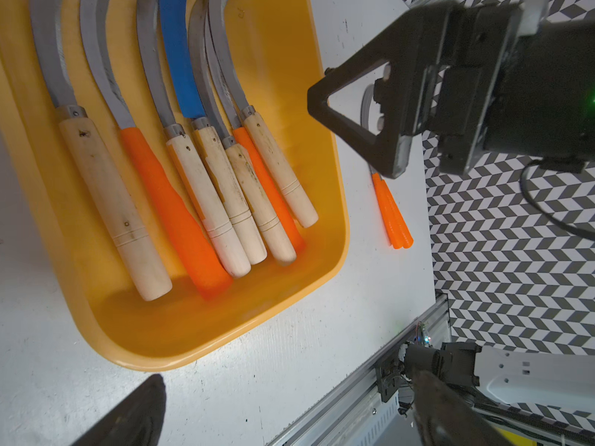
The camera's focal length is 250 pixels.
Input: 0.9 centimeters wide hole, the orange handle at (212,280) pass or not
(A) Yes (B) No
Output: (B)
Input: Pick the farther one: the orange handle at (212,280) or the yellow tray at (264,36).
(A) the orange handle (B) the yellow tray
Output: (B)
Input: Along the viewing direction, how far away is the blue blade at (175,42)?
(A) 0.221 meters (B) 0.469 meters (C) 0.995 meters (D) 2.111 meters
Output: (A)
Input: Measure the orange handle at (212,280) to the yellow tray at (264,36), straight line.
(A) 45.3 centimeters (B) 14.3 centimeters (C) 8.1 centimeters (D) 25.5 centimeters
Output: (D)
